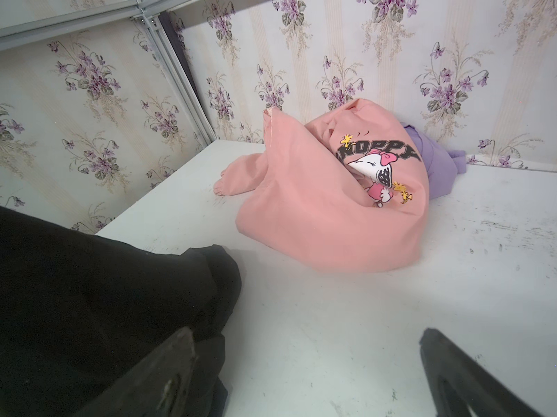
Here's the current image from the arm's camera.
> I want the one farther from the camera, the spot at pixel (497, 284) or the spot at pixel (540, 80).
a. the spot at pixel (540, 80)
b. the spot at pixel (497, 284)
a. the spot at pixel (540, 80)
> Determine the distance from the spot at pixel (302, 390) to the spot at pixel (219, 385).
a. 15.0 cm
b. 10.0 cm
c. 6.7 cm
b. 10.0 cm
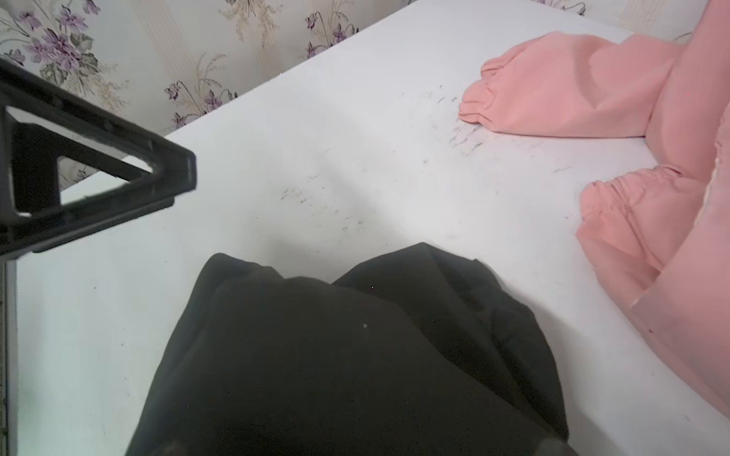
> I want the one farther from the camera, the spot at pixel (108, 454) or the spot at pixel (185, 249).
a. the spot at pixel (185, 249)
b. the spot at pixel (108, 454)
a. the spot at pixel (185, 249)
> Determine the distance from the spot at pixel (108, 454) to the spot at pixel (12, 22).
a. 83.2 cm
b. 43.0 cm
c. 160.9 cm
b. 43.0 cm
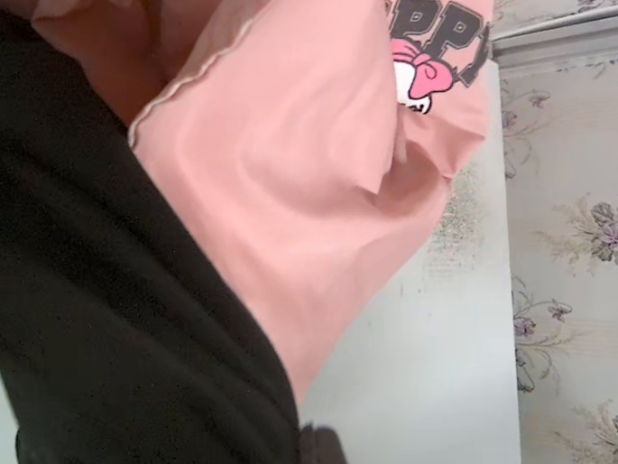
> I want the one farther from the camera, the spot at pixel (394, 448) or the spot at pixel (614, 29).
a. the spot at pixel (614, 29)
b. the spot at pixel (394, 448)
a. the spot at pixel (614, 29)
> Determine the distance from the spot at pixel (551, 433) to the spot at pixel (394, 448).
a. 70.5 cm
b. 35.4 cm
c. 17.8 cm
b. 35.4 cm
